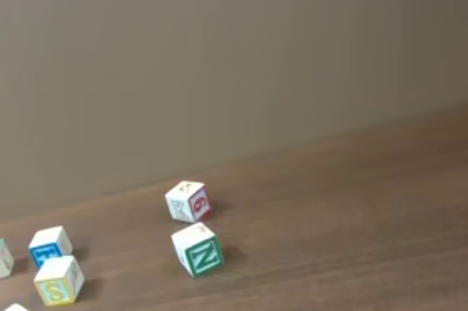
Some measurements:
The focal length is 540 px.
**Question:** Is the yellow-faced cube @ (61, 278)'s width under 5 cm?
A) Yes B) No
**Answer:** A) Yes

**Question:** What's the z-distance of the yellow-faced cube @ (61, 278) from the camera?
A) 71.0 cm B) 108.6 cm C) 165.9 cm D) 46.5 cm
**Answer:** D) 46.5 cm

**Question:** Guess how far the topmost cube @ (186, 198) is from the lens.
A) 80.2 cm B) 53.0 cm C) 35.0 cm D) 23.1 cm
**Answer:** B) 53.0 cm

